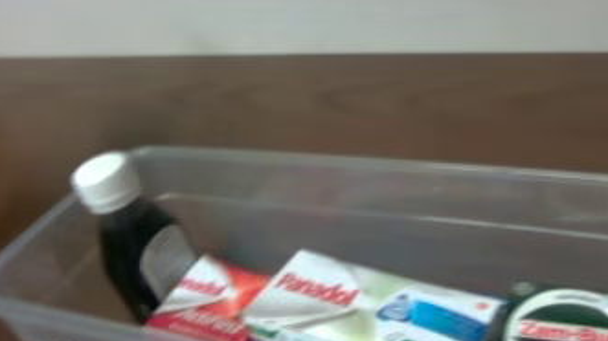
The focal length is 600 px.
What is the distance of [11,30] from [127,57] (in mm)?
199

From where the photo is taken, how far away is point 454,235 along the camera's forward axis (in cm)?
31.7

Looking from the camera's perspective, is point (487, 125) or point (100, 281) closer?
point (100, 281)

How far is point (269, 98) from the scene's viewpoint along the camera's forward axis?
2.087 feet

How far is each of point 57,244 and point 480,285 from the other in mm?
233

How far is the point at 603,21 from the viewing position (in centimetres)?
53.5

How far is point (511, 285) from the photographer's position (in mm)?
312

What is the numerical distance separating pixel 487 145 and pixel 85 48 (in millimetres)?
617

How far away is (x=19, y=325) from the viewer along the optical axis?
299 mm

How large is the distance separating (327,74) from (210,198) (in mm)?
308

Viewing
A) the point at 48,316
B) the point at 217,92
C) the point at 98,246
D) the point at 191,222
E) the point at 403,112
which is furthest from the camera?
the point at 217,92

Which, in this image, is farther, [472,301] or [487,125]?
[487,125]

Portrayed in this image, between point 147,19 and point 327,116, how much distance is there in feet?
1.112

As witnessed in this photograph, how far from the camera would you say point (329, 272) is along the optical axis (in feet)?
1.029

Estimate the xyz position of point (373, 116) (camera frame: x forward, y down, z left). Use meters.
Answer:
(0.551, -0.050, -0.066)

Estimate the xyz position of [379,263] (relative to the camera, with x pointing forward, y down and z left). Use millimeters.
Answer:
(356, 56, -46)

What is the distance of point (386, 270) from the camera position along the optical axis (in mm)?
355

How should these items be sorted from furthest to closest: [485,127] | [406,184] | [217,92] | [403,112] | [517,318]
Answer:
[217,92] → [403,112] → [485,127] → [406,184] → [517,318]

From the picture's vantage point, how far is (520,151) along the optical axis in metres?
0.450

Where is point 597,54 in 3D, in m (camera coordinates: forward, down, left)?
(0.550, -0.115, -0.287)

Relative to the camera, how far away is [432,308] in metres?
0.270

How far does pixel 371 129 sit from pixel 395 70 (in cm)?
11.7

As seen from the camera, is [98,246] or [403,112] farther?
[403,112]
